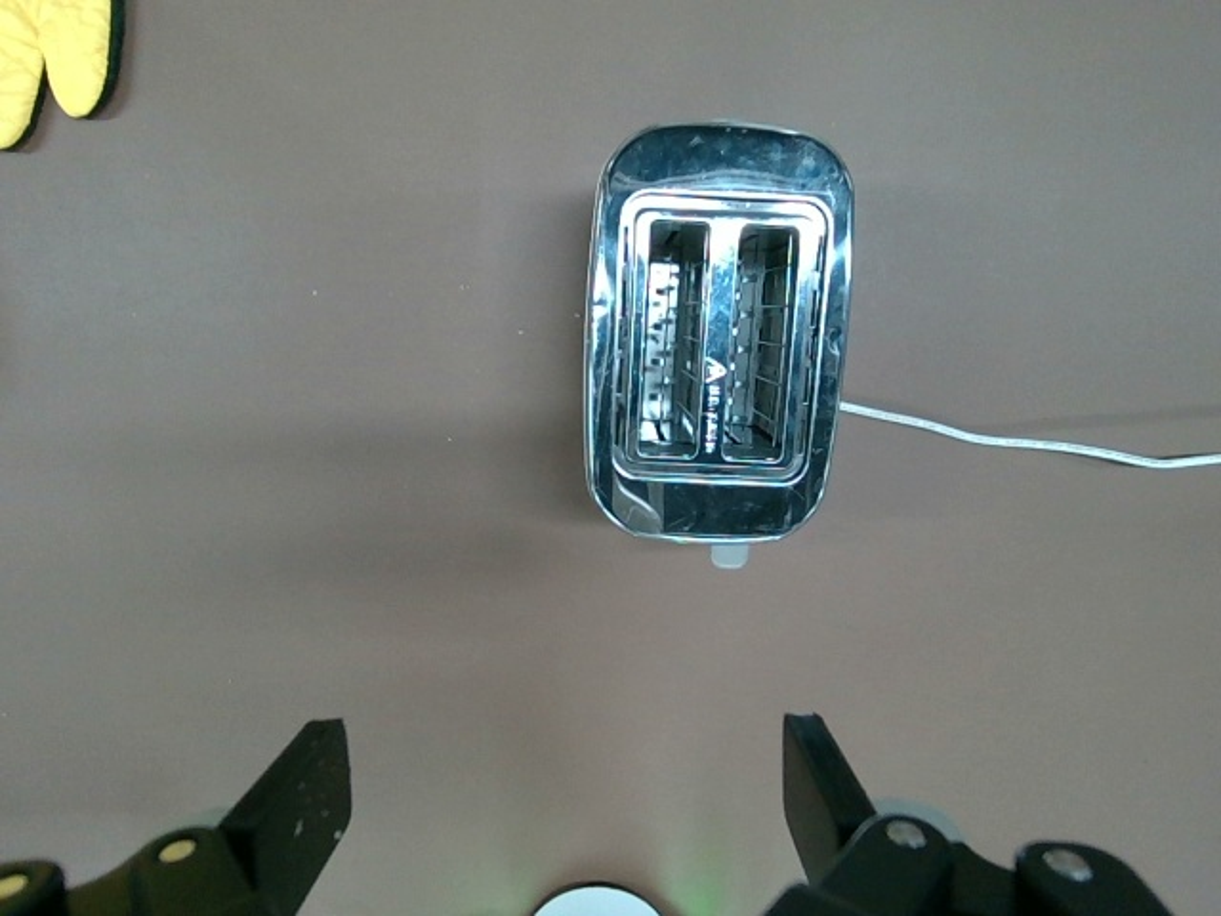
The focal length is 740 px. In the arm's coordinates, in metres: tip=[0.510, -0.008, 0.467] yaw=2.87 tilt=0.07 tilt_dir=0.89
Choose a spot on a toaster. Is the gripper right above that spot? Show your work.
Toaster: at (720, 382)
Where the gripper would land: (605, 473)
Error right in the picture ≈ 0.070 m
Error up in the picture ≈ 0.056 m
Picture right, in the arm's axes = (cos(yaw), sin(yaw)) = (cos(2.87), sin(2.87)) = (-0.963, 0.268)
Picture up, in the arm's axes = (-sin(yaw), cos(yaw)) = (-0.268, -0.963)
Move = error right · picture right + error up · picture up = 0.070 · (-0.963, 0.268) + 0.056 · (-0.268, -0.963) = (-0.082, -0.035) m
Target = tip + move = (0.510, -0.008) + (-0.082, -0.035) = (0.428, -0.043) m
Length of the move = √((-0.082)² + (-0.035)²) = 0.089 m
Lined up (within 0.02 m)? 0.089 ≥ 0.02, so no
